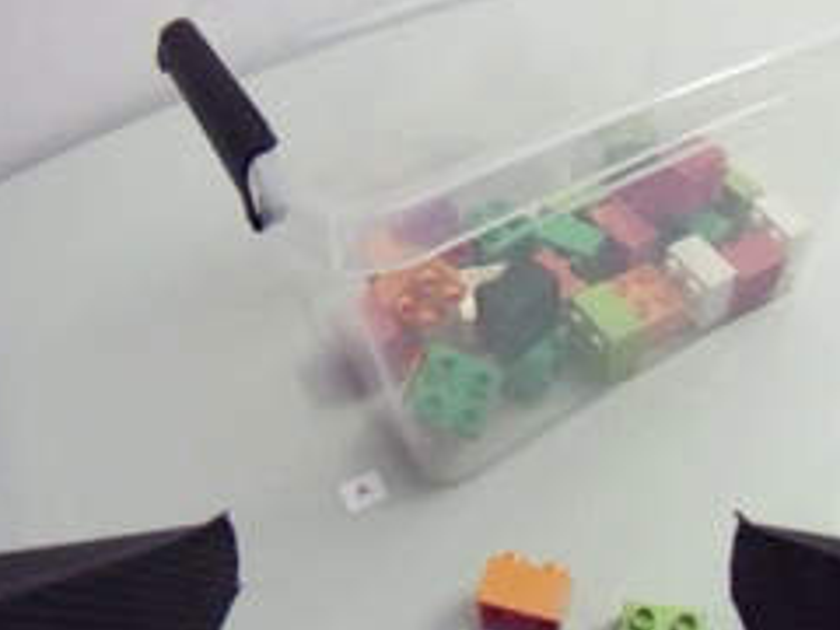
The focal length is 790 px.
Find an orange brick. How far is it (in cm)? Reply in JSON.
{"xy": [526, 586], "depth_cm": 27.5}
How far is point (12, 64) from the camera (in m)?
0.48
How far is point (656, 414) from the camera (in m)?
0.36
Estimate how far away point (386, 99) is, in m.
0.36
